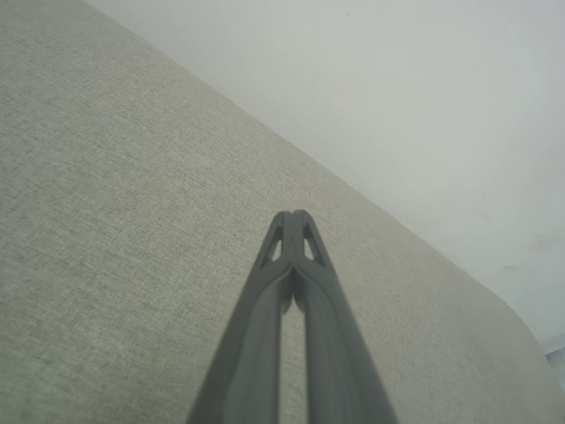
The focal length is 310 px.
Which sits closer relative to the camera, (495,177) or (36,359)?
(36,359)

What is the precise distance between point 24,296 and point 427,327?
0.349 m

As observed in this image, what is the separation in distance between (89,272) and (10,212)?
0.052 meters

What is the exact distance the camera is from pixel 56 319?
0.508 ft

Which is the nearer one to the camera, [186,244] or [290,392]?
[290,392]

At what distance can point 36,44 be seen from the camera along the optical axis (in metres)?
0.260

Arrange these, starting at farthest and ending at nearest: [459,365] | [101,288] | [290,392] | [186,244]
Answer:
[459,365]
[186,244]
[290,392]
[101,288]

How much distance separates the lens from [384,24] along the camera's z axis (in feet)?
1.569

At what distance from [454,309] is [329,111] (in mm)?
396

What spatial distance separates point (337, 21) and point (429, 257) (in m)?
0.413

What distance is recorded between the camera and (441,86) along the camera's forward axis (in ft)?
1.721

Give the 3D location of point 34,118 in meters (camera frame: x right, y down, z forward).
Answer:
(-0.169, -0.064, 0.211)

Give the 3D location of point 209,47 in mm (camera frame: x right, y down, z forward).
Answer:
(-128, -289, 531)

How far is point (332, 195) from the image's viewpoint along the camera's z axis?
1.327 feet

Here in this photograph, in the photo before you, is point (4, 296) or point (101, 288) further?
point (101, 288)

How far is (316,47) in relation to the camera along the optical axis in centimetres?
51.1

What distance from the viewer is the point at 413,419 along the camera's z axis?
0.796 feet

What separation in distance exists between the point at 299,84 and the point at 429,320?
43.7 cm

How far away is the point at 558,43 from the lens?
1.504ft

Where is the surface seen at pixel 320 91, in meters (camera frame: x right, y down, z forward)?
(0.070, -0.224, 0.555)

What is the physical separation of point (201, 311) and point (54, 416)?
83 mm

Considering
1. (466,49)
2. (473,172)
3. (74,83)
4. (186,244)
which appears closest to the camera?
(186,244)

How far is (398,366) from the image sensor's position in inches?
10.57
